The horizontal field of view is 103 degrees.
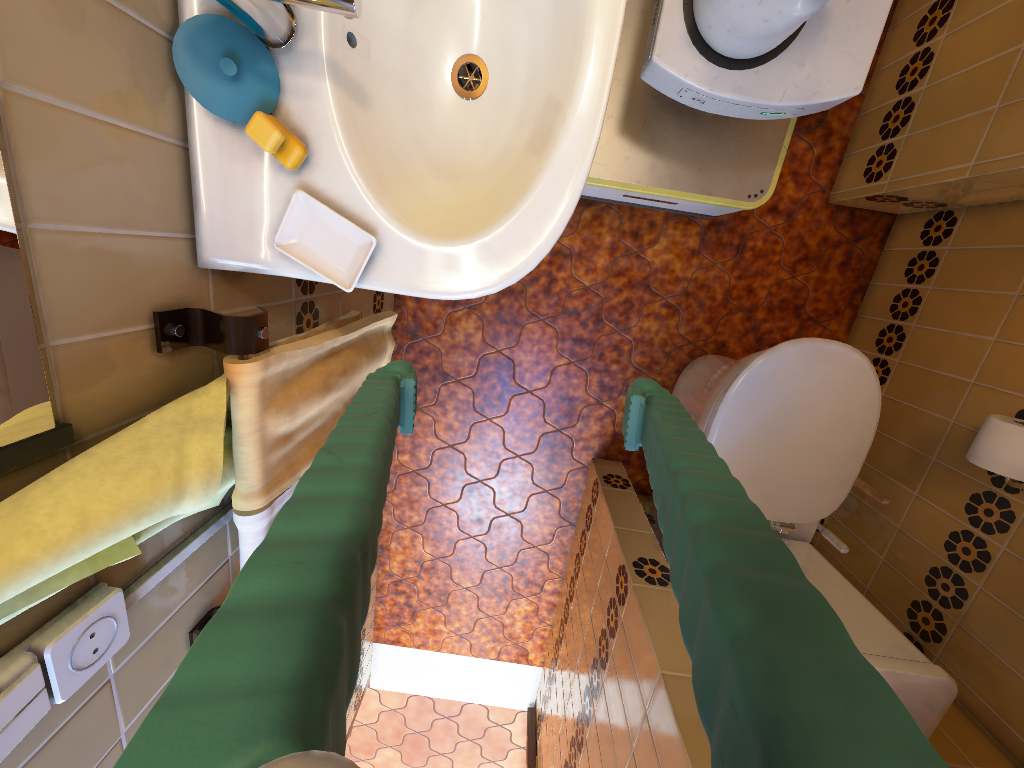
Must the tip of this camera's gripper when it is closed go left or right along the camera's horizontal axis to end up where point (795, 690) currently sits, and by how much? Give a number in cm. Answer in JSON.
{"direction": "right", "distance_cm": 3.6}

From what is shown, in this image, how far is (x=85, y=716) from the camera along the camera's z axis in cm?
45.6

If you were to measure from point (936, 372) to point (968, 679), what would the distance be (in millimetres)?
681

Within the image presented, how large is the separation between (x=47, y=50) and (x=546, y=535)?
5.236 ft

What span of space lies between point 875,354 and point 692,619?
4.983ft

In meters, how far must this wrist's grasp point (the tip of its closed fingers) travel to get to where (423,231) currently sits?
0.341

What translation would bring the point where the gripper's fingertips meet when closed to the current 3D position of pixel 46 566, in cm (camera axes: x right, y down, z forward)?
(-35.5, 12.4, 0.5)

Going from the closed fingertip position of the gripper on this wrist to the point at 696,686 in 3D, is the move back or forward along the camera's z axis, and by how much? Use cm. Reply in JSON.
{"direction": "back", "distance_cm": 21.3}

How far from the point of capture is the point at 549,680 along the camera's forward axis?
160.6cm

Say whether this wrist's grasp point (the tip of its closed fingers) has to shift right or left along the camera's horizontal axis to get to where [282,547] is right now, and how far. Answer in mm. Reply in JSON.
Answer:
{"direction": "left", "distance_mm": 55}

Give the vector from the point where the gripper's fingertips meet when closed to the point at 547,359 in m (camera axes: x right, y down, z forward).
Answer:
(0.113, -0.095, 1.073)

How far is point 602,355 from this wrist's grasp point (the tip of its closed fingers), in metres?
1.108

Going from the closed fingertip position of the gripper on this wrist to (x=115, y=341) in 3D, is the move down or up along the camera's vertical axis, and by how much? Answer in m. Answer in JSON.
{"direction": "up", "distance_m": 0.057}

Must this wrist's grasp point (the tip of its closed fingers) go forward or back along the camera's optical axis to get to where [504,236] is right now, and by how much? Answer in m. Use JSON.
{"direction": "forward", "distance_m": 0.226}

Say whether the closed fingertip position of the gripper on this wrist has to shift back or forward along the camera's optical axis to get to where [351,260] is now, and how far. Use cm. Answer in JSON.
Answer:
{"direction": "forward", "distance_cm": 23.7}

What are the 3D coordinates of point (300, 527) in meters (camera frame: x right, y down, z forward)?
(-0.049, 0.033, 0.095)

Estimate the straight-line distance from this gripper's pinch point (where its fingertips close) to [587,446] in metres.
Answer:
1.210

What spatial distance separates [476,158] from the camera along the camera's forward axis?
604 mm

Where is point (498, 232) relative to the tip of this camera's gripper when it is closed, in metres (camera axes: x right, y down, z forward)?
(-0.024, -0.208, 0.225)

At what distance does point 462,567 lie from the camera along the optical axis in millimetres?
1639
